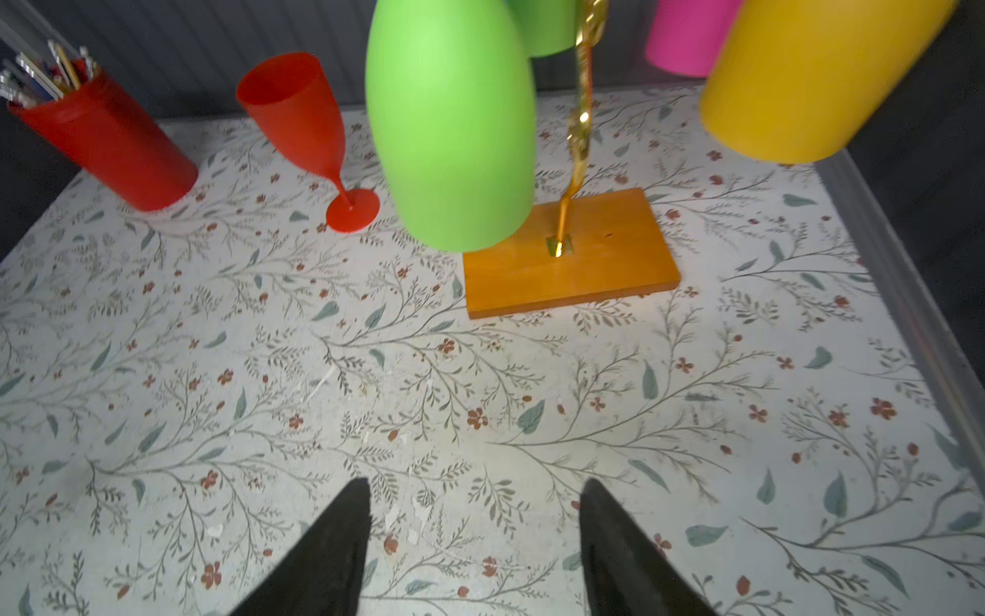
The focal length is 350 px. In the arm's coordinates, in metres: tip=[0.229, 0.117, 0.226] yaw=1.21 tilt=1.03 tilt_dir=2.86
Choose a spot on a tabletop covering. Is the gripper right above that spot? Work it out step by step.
Tabletop covering: at (237, 358)
Spot straight below the gripper: (509, 519)
Error right in the picture ≈ -0.291 m
Error up in the picture ≈ 0.149 m
Picture right, in the arm's axes = (cos(yaw), sin(yaw)) = (cos(1.21), sin(1.21)) = (0.353, 0.936)
Picture up, in the arm's axes = (-sin(yaw), cos(yaw)) = (-0.936, 0.353)
Move = error right × picture right + error up × picture up = -0.291 × (0.353, 0.936) + 0.149 × (-0.936, 0.353) = (-0.242, -0.220) m
Goal = tip + move = (0.229, 0.117) + (-0.242, -0.220) = (-0.013, -0.103) m
Length of the move = √((-0.242)² + (-0.220)²) = 0.327 m
Lined up (within 0.02 m)? 0.327 ≥ 0.02, so no
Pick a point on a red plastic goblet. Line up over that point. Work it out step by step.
Red plastic goblet: at (295, 110)
Spot straight below the gripper: (509, 519)
Error right in the picture ≈ -0.168 m
Error up in the picture ≈ 0.302 m
Picture right, in the arm's axes = (cos(yaw), sin(yaw)) = (cos(1.21), sin(1.21)) = (0.353, 0.936)
Picture up, in the arm's axes = (-sin(yaw), cos(yaw)) = (-0.936, 0.353)
Move = error right × picture right + error up × picture up = -0.168 × (0.353, 0.936) + 0.302 × (-0.936, 0.353) = (-0.342, -0.051) m
Goal = tip + move = (0.229, 0.117) + (-0.342, -0.051) = (-0.113, 0.066) m
Length of the move = √((-0.342)² + (-0.051)²) = 0.346 m
Lined up to begin with (within 0.02 m)? 0.346 ≥ 0.02, so no
